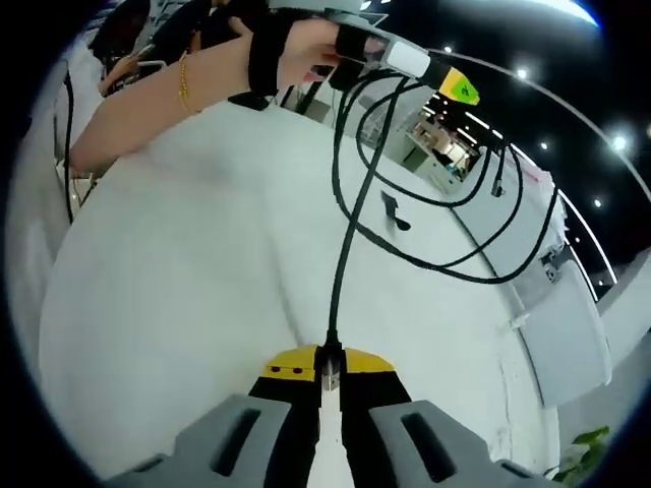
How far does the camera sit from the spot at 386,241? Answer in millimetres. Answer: Along the camera's viewing axis, the spot at 386,241 is 276 millimeters out.
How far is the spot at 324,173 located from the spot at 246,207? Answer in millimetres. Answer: A string stretched from the spot at 324,173 to the spot at 246,207 would measure 167 millimeters.
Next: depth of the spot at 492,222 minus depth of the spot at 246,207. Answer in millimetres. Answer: The additional distance from the camera to the spot at 492,222, beyond the spot at 246,207, is 381 millimeters.
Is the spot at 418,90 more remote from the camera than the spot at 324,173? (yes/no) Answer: yes
